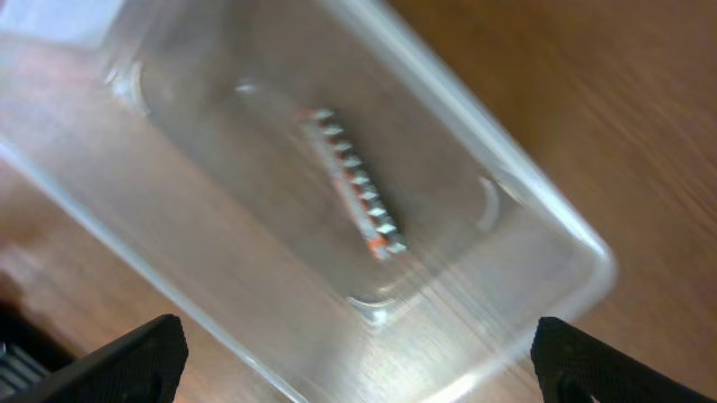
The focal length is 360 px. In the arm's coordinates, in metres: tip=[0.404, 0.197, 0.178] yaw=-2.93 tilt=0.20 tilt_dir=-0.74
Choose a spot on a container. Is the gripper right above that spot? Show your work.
Container: at (187, 174)
Where the gripper would land: (385, 180)
Offset right in the picture ≈ -0.162 m
Offset up in the picture ≈ 0.001 m
Picture right, in the arm's axes = (cos(yaw), sin(yaw)) = (cos(-2.93), sin(-2.93)) = (-0.978, -0.210)
Picture up, in the arm's axes = (-sin(yaw), cos(yaw)) = (0.210, -0.978)
Move = offset right × picture right + offset up × picture up = -0.162 × (-0.978, -0.210) + 0.001 × (0.210, -0.978) = (0.159, 0.033) m
New position = tip + move = (0.404, 0.197) + (0.159, 0.033) = (0.563, 0.230) m
Distance to move = √(0.159² + 0.033²) = 0.162 m
Lined up (within 0.02 m)? 0.162 ≥ 0.02, so no
